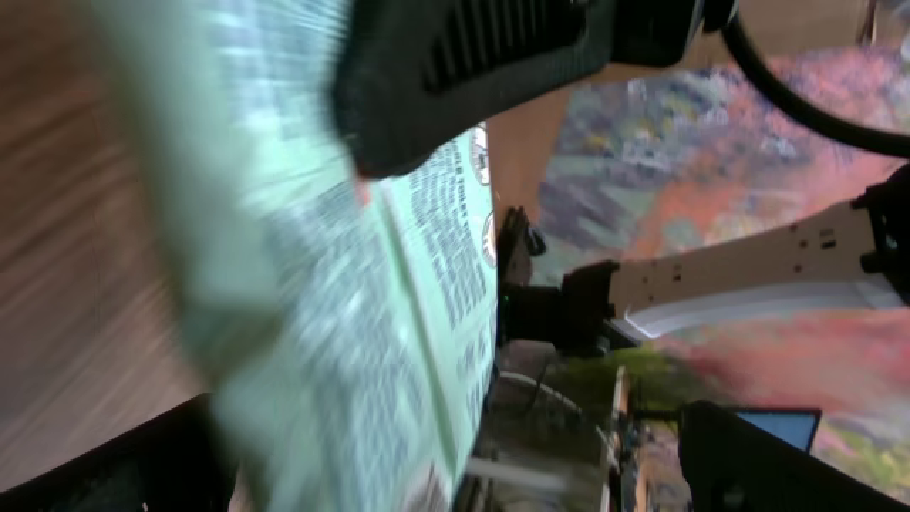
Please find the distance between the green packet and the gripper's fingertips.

5.4 centimetres

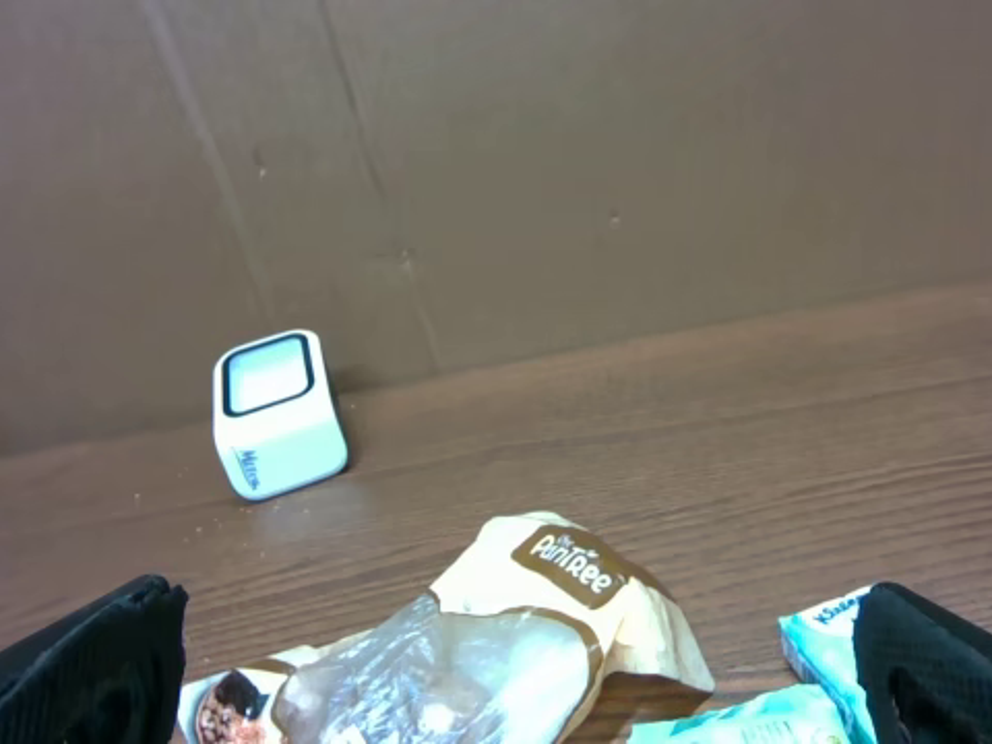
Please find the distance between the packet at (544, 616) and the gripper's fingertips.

22.0 centimetres

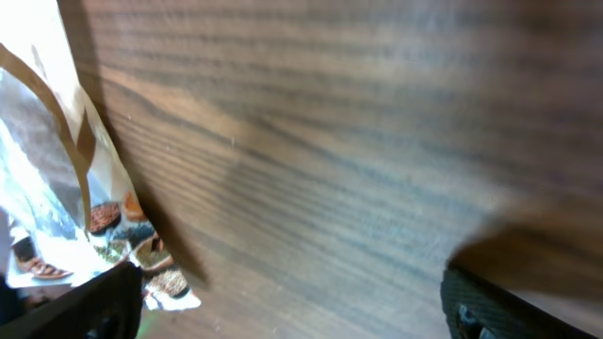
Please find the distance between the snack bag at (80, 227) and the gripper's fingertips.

10.3 centimetres

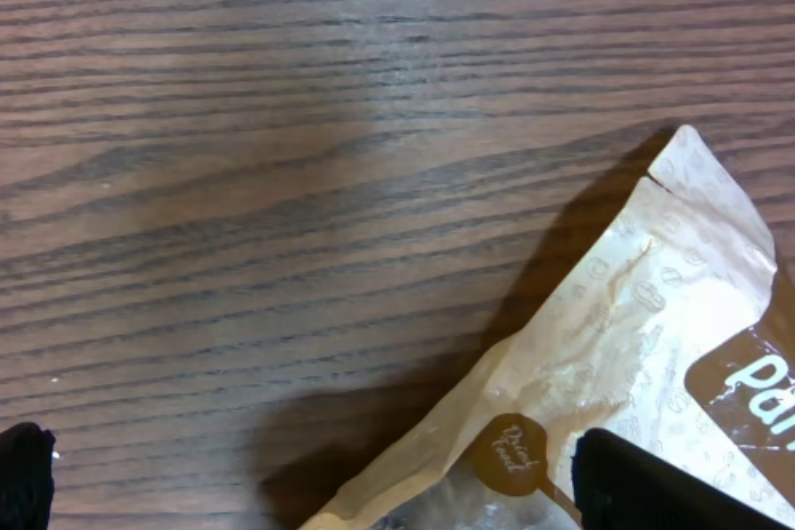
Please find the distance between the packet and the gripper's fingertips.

10.1 centimetres

